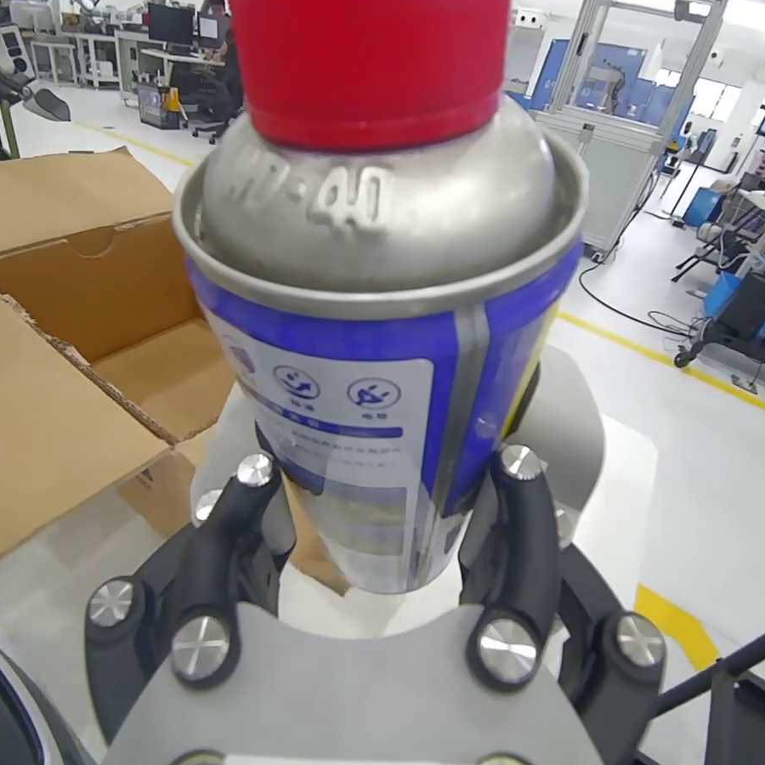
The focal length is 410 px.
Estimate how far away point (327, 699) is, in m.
0.052
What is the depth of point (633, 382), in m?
1.825
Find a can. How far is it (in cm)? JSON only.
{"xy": [386, 345], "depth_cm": 5.4}
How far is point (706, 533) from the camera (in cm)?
120.3
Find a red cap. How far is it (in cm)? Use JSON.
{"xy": [365, 30], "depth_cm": 4.1}
